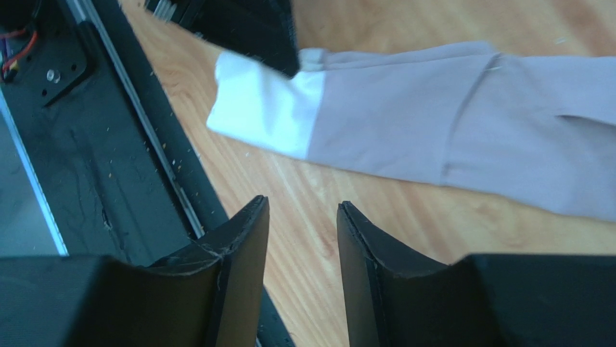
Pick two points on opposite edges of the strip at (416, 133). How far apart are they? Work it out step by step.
Physical span: about 9.0 cm
Edge pixels: (410, 180), (429, 48)
Span in pixels = sqrt((429 - 410)^2 + (180 - 48)^2) = 133 px
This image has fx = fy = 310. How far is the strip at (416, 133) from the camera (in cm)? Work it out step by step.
Distance = focal length * physical span / span in pixels = 310 * 9.0 / 133 = 21.0 cm
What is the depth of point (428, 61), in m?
0.207
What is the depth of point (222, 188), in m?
0.247
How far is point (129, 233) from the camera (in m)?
0.263
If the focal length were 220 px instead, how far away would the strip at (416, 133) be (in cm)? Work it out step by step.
Distance = focal length * physical span / span in pixels = 220 * 9.0 / 133 = 14.9 cm
